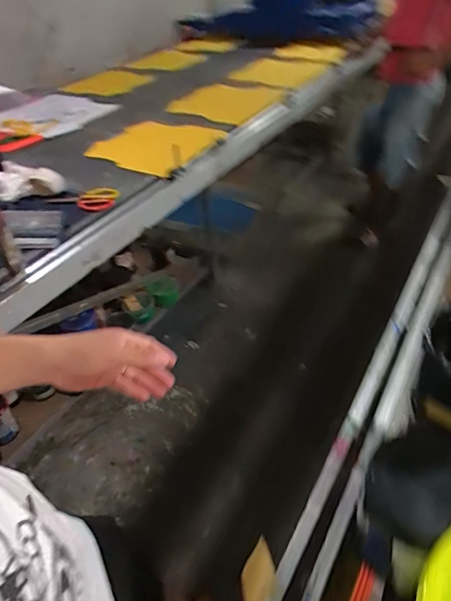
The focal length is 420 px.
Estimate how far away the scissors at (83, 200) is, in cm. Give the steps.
Opposite edges: (48, 203), (115, 189)
True size across the line of sight ≈ 19.6 cm
Size in the image = √((115 − 48)² + (203 − 189)²) = 68 px
Distance = focal length × true size ÷ size in the image = 420 × 19.6 ÷ 68 = 121.1 cm
